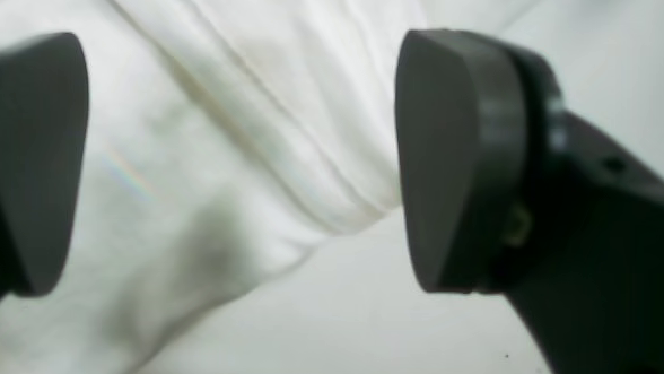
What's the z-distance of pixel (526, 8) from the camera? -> 23.9 cm.
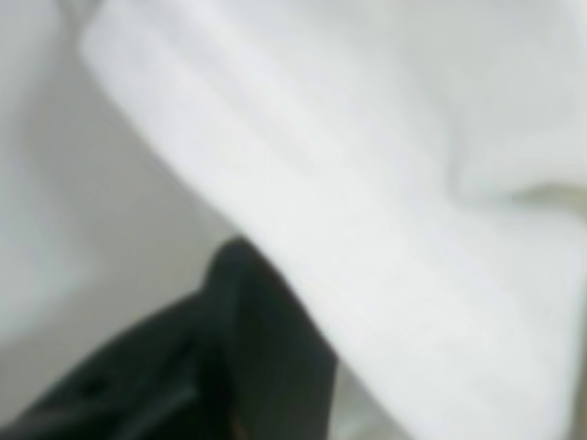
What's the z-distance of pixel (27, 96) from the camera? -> 15.0 cm.
